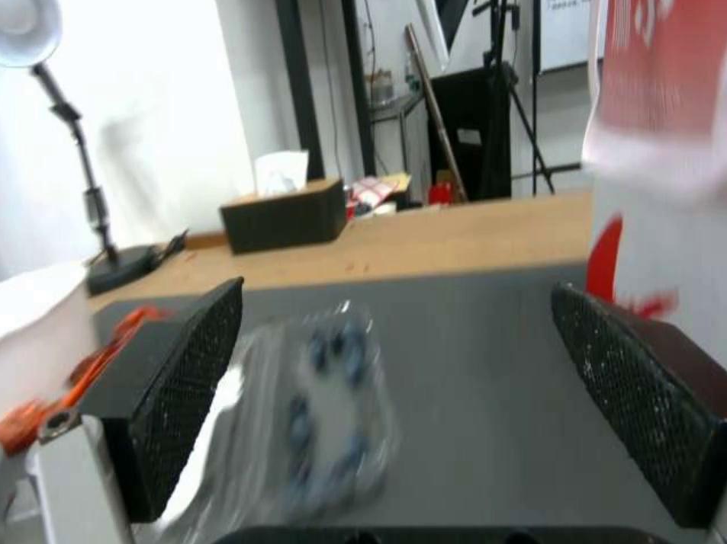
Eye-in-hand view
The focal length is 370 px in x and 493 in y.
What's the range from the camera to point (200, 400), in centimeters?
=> 9.0 cm
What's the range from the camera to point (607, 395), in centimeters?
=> 9.4 cm
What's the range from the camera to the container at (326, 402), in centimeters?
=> 34.7 cm
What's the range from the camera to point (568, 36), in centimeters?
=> 216.5 cm
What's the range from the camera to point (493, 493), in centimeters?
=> 24.4 cm
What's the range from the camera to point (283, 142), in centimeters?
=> 94.1 cm
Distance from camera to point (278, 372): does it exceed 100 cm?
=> no
